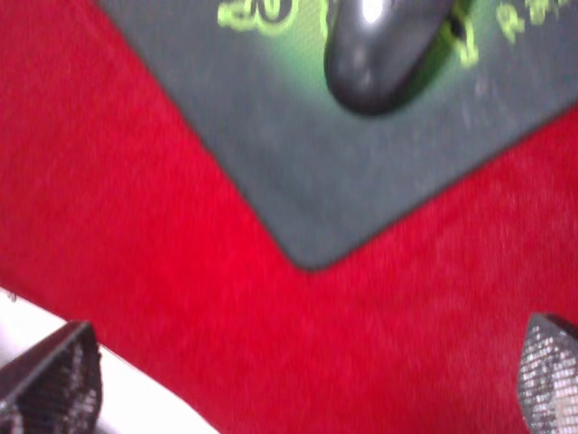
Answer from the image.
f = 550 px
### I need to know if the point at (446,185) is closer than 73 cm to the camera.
yes

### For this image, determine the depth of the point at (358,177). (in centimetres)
34.0 cm or so.

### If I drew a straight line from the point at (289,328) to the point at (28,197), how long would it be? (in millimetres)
They're about 200 mm apart.

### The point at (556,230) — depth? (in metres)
Around 0.329 m.

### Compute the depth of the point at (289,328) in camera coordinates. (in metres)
It's 0.366 m away.

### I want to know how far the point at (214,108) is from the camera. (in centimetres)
Its depth is about 34.9 cm.

